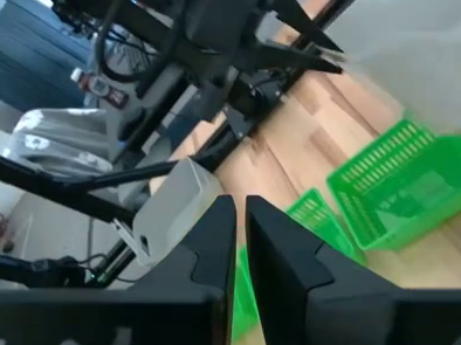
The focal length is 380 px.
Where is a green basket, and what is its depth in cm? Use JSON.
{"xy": [419, 174], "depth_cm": 45.5}
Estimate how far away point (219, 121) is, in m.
0.85
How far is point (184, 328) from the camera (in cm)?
3.5
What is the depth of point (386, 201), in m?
0.47
